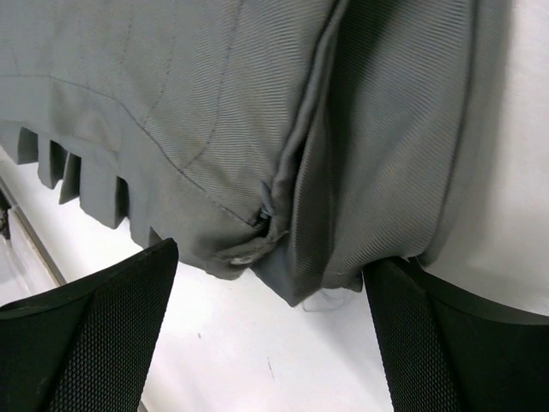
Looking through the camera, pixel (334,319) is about 17 centimeters away.
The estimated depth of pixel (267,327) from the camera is 21 centimeters.
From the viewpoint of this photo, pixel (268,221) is 14 centimeters away.
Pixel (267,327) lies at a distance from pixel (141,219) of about 11 centimeters.
